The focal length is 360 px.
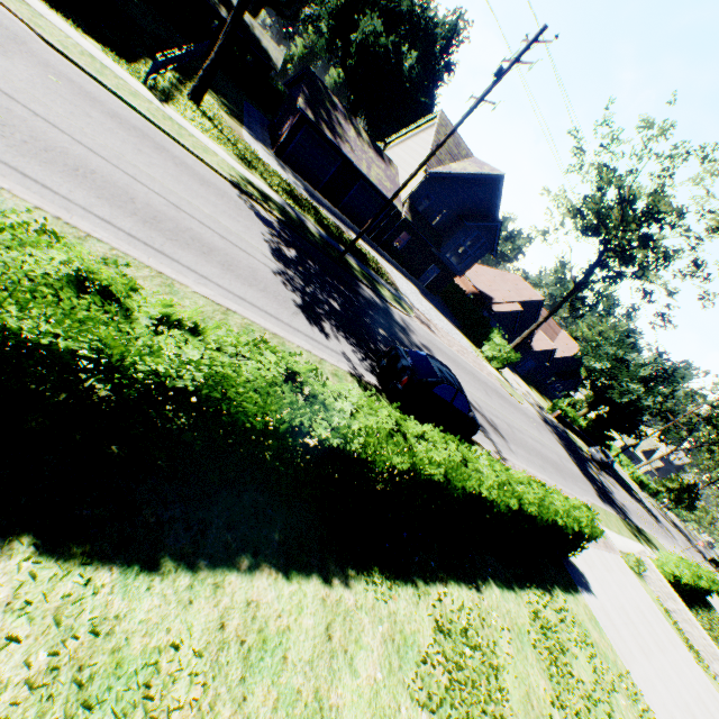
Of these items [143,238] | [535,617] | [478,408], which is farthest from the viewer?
[478,408]

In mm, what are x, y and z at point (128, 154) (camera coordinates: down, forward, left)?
(-5534, 9703, 6231)

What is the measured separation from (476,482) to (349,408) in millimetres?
3553

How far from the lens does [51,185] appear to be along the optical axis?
6.68m

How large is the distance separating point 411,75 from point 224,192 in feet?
176

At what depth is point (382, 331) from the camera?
50.8 ft

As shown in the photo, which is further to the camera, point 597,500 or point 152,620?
point 597,500

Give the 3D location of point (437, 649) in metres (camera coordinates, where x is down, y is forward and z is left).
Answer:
(4.64, 5.75, -1.25)

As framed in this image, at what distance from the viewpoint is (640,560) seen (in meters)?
18.8

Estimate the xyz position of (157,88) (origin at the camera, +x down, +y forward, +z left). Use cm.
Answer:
(-1186, 1571, 881)

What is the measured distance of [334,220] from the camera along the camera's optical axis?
2516 centimetres

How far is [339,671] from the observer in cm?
447

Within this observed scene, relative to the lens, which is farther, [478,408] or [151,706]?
[478,408]

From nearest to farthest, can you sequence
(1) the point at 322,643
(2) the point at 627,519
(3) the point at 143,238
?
(1) the point at 322,643
(3) the point at 143,238
(2) the point at 627,519

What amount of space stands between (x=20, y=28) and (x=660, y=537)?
55152 millimetres

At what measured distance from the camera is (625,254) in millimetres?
25969

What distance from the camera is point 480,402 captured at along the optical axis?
1966 centimetres

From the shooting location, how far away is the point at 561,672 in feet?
25.9

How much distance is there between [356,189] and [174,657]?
3020cm

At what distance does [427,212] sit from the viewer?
31.3 meters

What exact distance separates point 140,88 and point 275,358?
15.8 m

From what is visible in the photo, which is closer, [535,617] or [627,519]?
[535,617]

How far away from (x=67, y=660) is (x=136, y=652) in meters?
0.52
